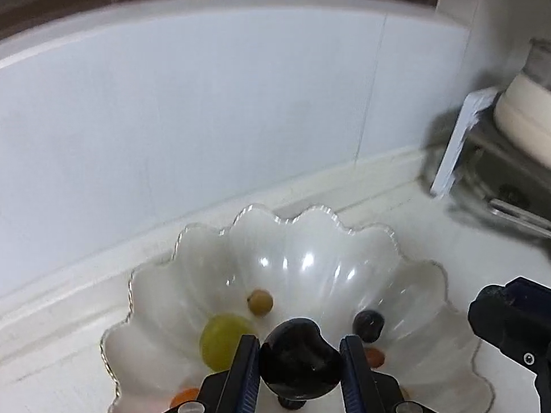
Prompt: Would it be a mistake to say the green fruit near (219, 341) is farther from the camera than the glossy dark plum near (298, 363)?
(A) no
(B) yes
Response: A

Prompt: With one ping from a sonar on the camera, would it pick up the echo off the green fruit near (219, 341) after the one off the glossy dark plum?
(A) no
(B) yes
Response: B

